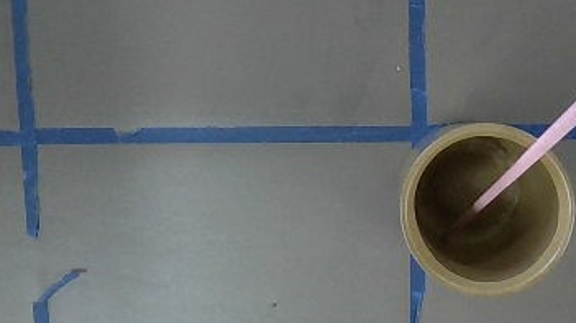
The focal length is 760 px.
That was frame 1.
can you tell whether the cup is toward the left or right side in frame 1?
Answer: right
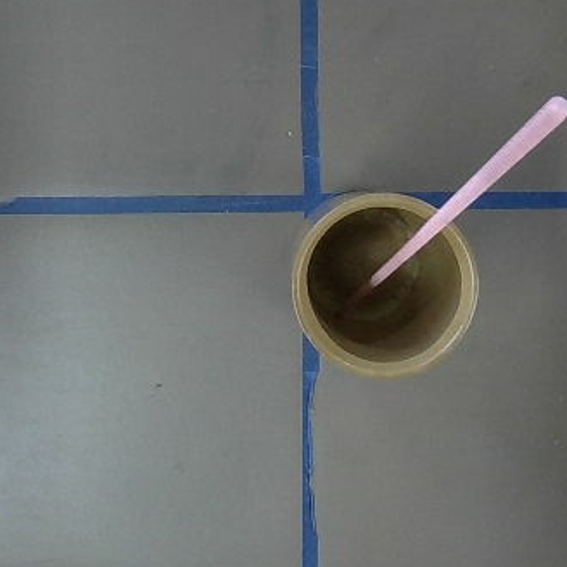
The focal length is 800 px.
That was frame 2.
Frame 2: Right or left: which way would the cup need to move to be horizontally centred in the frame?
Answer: left
